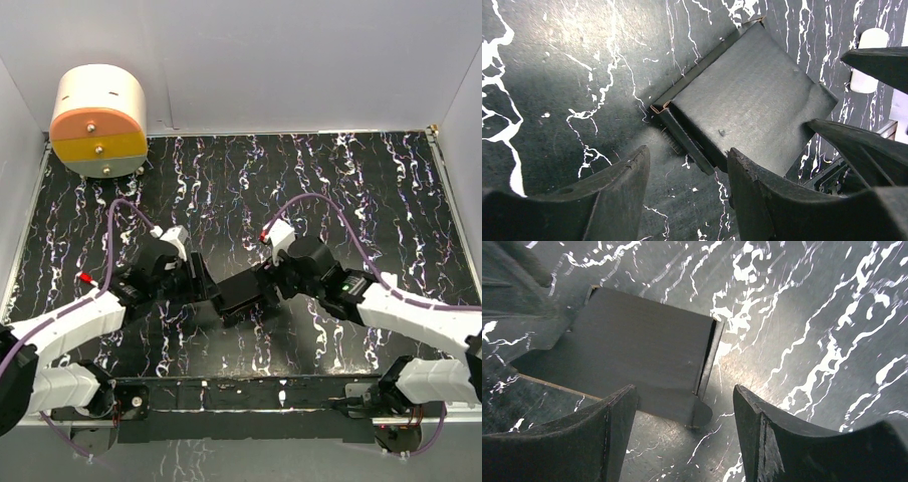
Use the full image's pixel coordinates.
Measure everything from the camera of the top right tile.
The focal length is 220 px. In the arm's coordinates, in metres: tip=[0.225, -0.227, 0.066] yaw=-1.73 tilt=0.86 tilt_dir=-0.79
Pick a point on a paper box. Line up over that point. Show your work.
Paper box: at (748, 101)
Where the gripper would land: (655, 132)
Gap right in the picture ≈ 0.066 m
Gap up in the picture ≈ 0.028 m
Picture right, in the arm's axes = (cos(yaw), sin(yaw)) = (cos(-1.73), sin(-1.73)) = (-0.159, -0.987)
Picture up, in the arm's axes = (-sin(yaw), cos(yaw)) = (0.987, -0.159)
Move = gap right × picture right + gap up × picture up = 0.066 × (-0.159, -0.987) + 0.028 × (0.987, -0.159) = (0.017, -0.070) m
Goal = tip + move = (0.225, -0.227) + (0.017, -0.070) = (0.242, -0.297) m
Length of the move = √(0.017² + (-0.070)²) = 0.072 m
Lined up already (within 0.02 m)? 0.072 ≥ 0.02, so no
